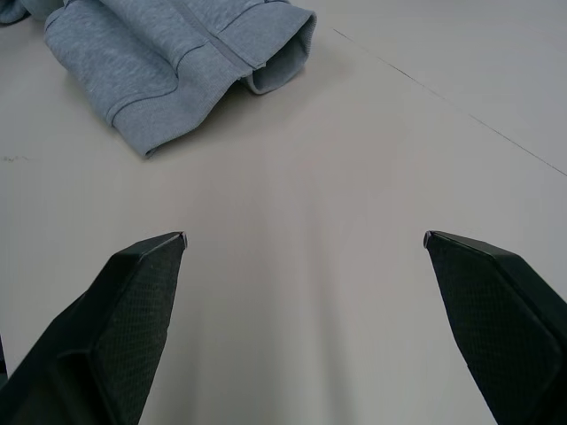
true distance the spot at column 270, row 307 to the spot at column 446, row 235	13.6 cm.
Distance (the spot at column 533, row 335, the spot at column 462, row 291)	2.3 cm.
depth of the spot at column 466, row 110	30.4 cm.
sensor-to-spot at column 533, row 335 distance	6.0 cm.
